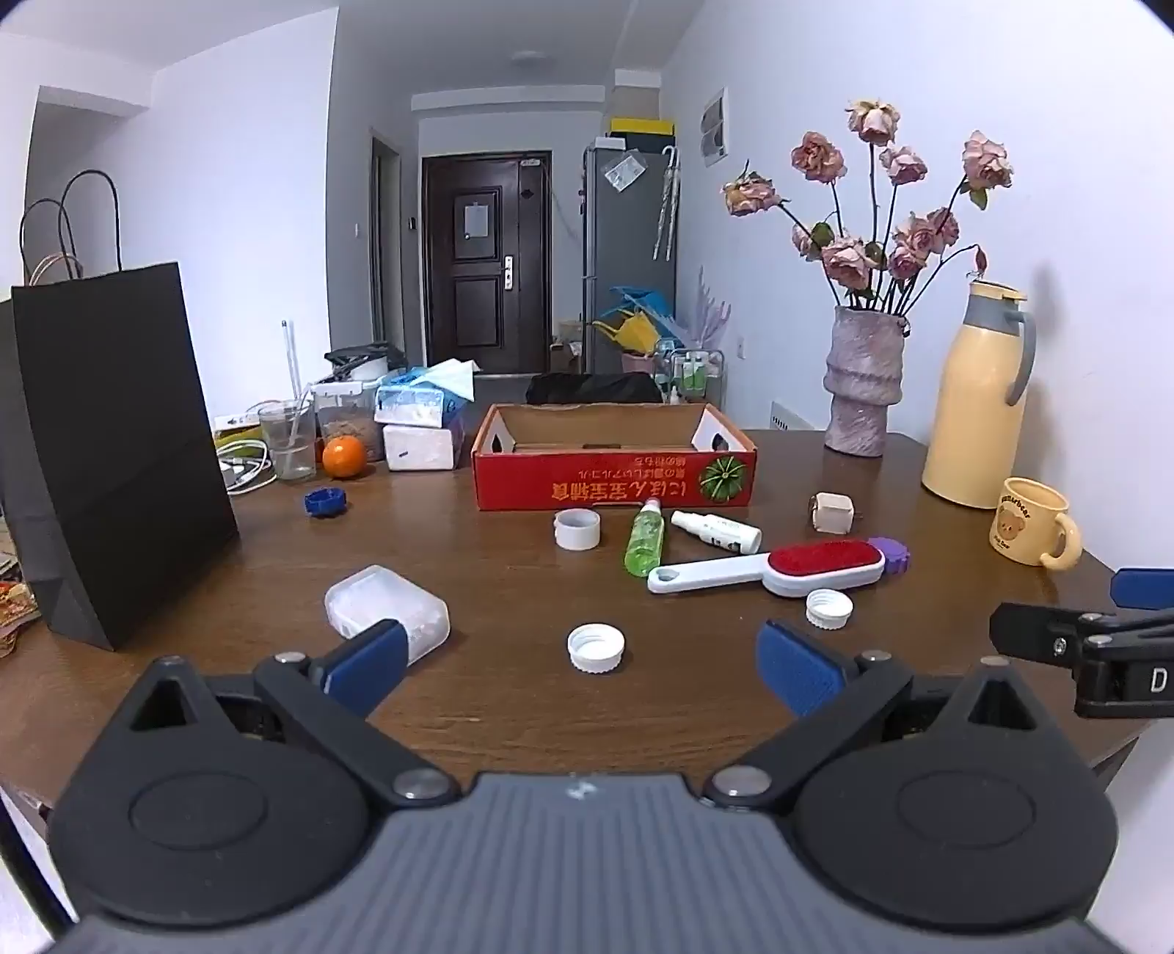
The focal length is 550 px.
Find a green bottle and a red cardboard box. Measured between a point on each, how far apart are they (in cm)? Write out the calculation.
Green bottle: at (642, 558), depth ~ 49.5 cm
Red cardboard box: at (552, 455), depth ~ 60.8 cm
Difference in the image plane ~ 13.3 cm
Depth difference = 60.8 - 49.5 = 11.3 cm
Straight-line distance = sqrt(difference in the image plane**2 + depth difference**2) = sqrt(13.3**2 + 11.3**2) = 17.5 cm
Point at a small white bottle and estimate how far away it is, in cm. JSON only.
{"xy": [719, 531], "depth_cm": 54.5}
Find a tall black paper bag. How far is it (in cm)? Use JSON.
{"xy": [111, 485], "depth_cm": 36.1}
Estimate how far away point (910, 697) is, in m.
0.079
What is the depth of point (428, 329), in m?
4.844
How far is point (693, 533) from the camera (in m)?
0.566
